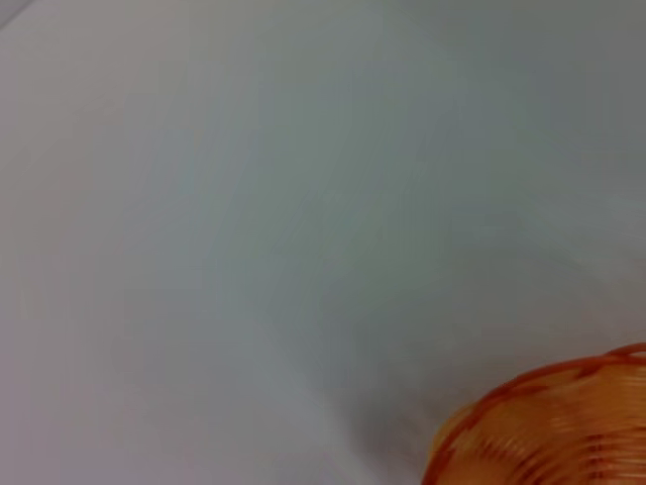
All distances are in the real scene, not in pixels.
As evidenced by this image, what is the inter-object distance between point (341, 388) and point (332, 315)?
0.026 metres

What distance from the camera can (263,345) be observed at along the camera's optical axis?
0.735 ft

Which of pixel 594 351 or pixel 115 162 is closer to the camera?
pixel 594 351

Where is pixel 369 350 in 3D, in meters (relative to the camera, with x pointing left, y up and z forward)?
(-0.019, -0.038, 0.221)

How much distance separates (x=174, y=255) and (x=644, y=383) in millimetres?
165

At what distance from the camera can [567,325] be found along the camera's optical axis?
0.713ft

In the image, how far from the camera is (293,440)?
0.708ft

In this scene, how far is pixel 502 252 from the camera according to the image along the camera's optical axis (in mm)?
225

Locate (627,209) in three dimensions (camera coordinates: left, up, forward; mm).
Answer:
(-113, 13, 225)

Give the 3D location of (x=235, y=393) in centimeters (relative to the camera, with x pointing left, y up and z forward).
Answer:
(2.9, -5.3, 22.1)

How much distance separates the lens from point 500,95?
0.239 meters

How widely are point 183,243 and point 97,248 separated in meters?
0.033

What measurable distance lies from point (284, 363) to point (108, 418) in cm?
6.6

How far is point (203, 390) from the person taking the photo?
0.222 m

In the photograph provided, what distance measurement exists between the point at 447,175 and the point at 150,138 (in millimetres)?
117

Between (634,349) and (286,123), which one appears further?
(286,123)

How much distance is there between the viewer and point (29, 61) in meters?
0.258

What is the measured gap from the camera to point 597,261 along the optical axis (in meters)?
0.222

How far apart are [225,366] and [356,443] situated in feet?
0.177

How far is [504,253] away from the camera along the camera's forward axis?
225 millimetres
